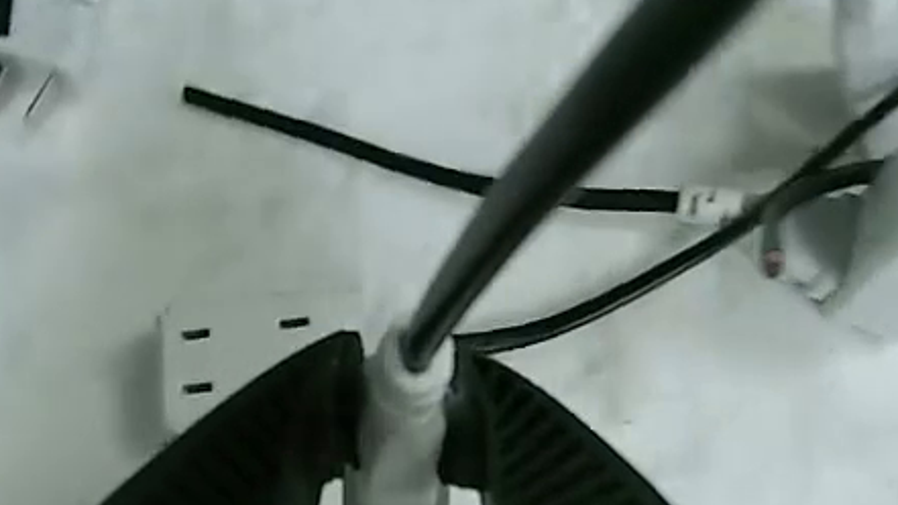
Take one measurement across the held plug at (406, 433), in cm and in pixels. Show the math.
Physical size ≈ 1.2 cm
Opposite edges: (359, 431), (445, 435)
Apparent size = √((445 − 359)² + (435 − 431)²) = 86 px
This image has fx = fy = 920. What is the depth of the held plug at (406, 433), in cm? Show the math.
Depth = focal length × physical size / apparent size = 920 × 1.2 / 86 = 12.8 cm
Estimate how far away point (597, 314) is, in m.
0.218
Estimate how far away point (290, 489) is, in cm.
10.4
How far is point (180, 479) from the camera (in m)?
0.103
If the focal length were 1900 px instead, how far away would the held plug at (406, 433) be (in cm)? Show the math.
Depth = focal length × physical size / apparent size = 1900 × 1.2 / 86 = 26.5 cm
